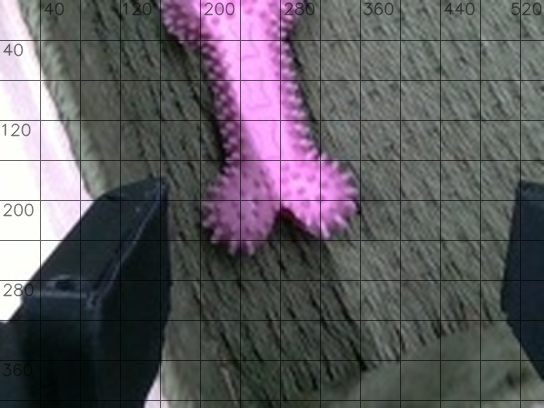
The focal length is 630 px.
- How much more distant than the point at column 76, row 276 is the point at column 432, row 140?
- It's 19.4 cm deeper.
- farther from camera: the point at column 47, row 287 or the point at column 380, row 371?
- The point at column 380, row 371, I'd say.
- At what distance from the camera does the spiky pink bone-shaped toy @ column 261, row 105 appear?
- It's roughly 23.7 cm from the lens.
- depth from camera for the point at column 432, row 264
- Around 25.5 cm.
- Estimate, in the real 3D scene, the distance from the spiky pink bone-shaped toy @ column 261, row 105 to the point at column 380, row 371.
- About 10.9 cm apart.
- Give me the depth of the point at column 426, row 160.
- 26.2 cm or so.
